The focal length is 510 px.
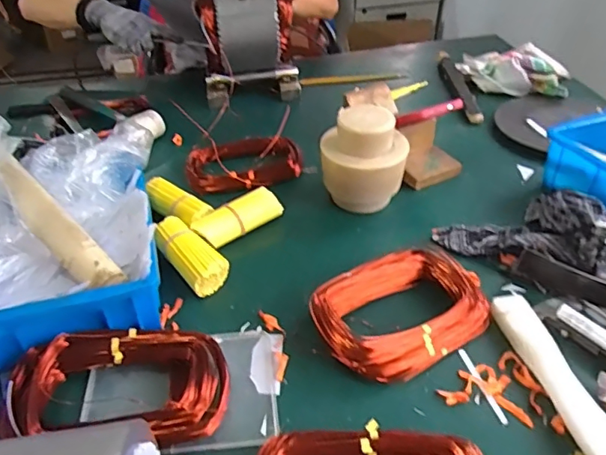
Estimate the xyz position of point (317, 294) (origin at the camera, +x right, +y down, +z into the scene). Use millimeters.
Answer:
(14, 68, 530)

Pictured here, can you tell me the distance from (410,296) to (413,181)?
0.647 feet

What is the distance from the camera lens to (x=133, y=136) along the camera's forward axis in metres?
0.659

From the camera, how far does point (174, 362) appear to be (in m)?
0.519

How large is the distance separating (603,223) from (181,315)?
18.56 inches

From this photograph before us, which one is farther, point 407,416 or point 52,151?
point 52,151

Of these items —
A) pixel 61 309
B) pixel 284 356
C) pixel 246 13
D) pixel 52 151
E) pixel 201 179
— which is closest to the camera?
pixel 61 309

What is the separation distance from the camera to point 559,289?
590 mm

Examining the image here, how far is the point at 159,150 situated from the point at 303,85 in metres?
0.320

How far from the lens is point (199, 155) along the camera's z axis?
79.5cm

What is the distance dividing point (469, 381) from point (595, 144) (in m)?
0.453

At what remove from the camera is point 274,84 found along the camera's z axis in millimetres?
991

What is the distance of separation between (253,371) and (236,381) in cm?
2.1

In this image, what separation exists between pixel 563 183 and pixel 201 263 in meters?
0.495

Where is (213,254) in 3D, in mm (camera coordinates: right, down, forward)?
(-107, 32, 603)

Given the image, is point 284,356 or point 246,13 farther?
point 246,13

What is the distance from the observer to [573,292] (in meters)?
0.584

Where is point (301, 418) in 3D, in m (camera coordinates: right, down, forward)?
(-0.003, 0.177, 0.481)

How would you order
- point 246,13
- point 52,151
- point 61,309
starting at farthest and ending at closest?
point 246,13 → point 52,151 → point 61,309

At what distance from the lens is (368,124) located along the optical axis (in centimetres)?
65.9

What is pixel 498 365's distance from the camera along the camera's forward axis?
52.3 centimetres

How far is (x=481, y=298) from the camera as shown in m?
0.553

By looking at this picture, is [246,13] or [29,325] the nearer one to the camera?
[29,325]
